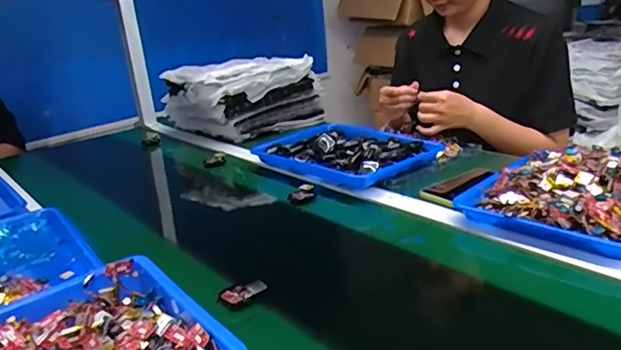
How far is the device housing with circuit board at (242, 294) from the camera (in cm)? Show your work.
Edge pixels: (218, 300), (267, 285)
Physical span: about 6.1 cm
Span in pixels = sqrt((267 - 218)^2 + (300 - 285)^2) = 51 px
Focal length: about 510 px
Distance = focal length * physical span / span in pixels = 510 * 6.1 / 51 = 61.0 cm
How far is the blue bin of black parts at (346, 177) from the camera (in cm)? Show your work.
Edge pixels: (252, 152), (444, 147)
Physical span: about 37.8 cm
Span in pixels = sqrt((444 - 252)^2 + (152 - 147)^2) = 192 px
Distance = focal length * physical span / span in pixels = 510 * 37.8 / 192 = 100.4 cm
